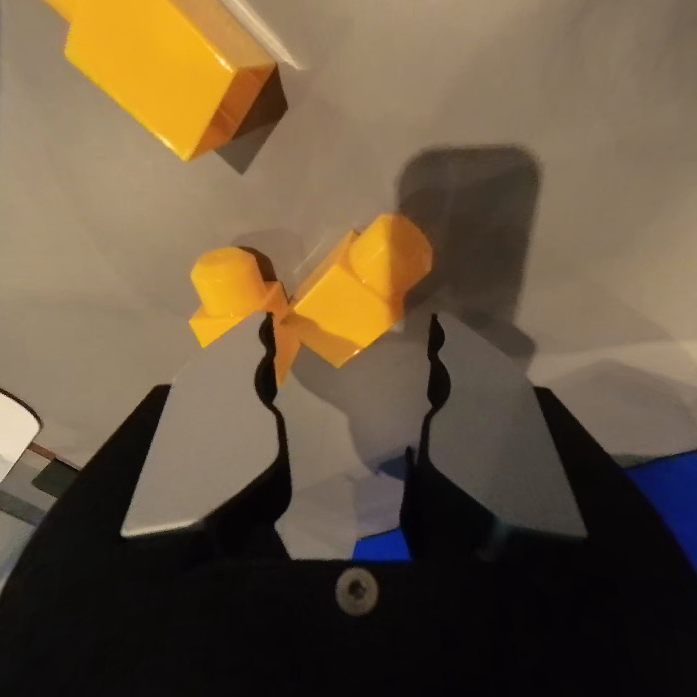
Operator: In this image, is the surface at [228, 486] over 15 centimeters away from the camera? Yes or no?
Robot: No.
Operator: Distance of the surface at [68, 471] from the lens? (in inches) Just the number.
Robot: 14.1
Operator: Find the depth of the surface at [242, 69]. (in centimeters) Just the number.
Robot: 9.3
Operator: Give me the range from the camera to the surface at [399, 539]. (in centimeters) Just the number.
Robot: 29.4
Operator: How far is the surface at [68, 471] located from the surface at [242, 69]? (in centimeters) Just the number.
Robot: 40.7
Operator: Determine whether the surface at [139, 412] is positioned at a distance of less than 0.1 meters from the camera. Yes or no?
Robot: Yes.
